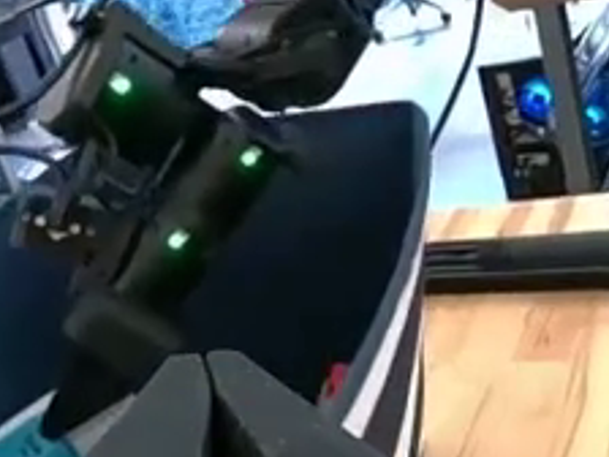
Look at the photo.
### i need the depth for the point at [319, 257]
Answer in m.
0.657 m

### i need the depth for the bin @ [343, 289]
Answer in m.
0.656 m

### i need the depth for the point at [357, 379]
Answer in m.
0.366 m

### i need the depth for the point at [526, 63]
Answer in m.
2.979 m

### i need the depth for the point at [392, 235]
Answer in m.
0.630 m

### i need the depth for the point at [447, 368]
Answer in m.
0.799 m

